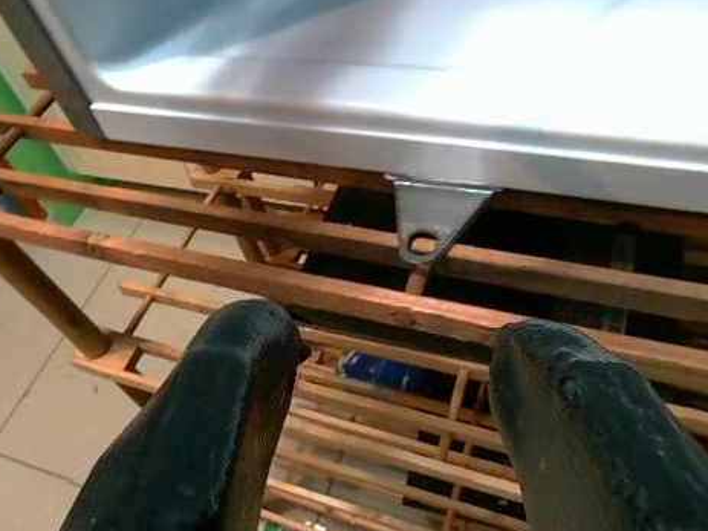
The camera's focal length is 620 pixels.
Need the farther of the surface at (545, 476) and the surface at (367, 110) from the camera.
A) the surface at (367, 110)
B) the surface at (545, 476)
A
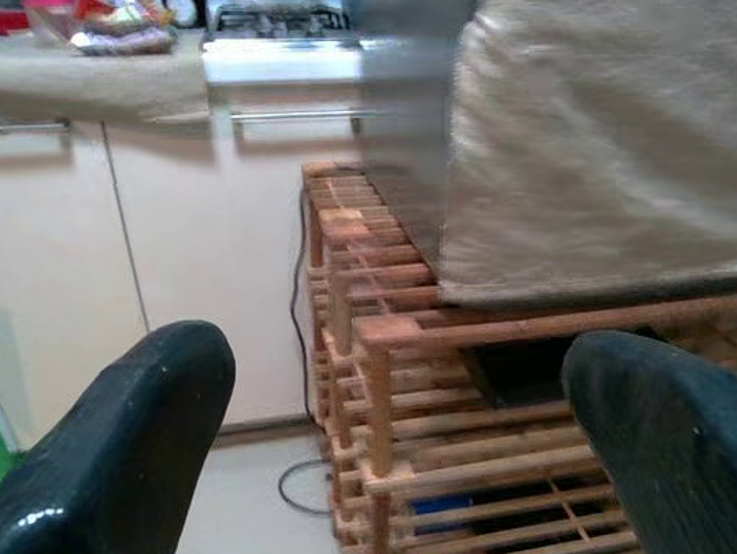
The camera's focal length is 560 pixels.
Need the farther of the surface at (625, 387) and the surface at (284, 309) from the camera.
A) the surface at (625, 387)
B) the surface at (284, 309)
B
